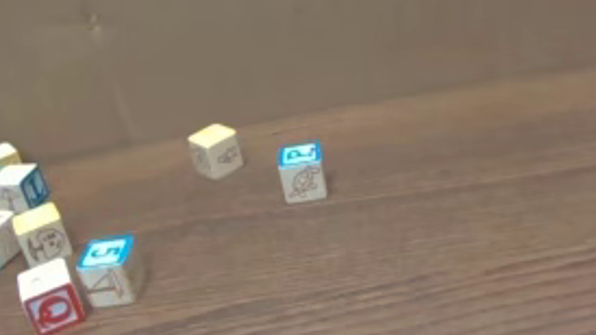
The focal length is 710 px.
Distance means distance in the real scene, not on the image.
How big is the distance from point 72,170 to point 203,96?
0.132 metres

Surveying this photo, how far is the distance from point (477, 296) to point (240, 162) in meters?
0.238

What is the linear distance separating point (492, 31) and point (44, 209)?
38.3 centimetres

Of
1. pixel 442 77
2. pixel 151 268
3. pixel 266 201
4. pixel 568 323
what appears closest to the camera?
pixel 568 323

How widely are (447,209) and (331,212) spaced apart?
0.248 ft

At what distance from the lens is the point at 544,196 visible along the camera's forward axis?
1.453 ft

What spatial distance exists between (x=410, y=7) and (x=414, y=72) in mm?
58

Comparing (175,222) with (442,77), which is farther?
(442,77)

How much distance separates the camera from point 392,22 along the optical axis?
1.929 ft

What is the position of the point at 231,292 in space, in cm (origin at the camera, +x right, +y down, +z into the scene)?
(-4.0, 7.4, 42.1)

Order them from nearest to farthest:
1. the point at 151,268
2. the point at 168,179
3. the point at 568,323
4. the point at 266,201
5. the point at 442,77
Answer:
the point at 568,323, the point at 151,268, the point at 266,201, the point at 168,179, the point at 442,77

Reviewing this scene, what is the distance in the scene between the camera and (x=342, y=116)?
605 mm

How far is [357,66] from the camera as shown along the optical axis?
60.6 cm

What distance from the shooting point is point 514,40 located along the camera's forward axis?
596mm

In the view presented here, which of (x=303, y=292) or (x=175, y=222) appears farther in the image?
(x=175, y=222)

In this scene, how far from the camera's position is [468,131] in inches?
21.14

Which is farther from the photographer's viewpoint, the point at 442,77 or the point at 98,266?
the point at 442,77

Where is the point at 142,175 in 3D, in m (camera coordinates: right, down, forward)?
(-0.130, 0.006, 0.584)

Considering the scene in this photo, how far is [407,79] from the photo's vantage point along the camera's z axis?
0.612 metres

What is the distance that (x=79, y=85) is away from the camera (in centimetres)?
61.6

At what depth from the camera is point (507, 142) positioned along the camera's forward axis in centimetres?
51.2

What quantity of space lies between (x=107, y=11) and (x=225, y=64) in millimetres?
108

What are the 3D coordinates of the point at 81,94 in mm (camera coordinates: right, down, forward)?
(-193, -65, 619)
